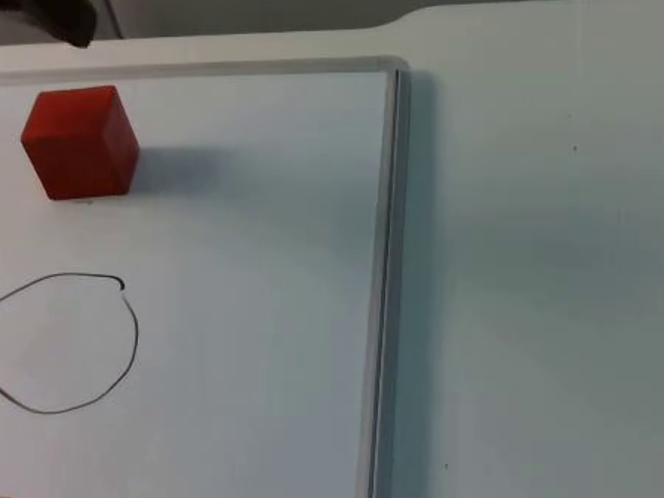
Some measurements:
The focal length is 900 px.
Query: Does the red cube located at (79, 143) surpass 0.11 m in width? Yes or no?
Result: No.
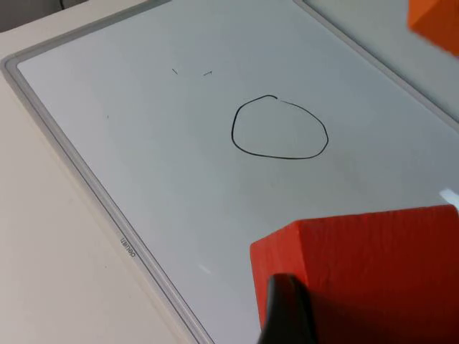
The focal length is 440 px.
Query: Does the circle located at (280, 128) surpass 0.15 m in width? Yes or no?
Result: No.
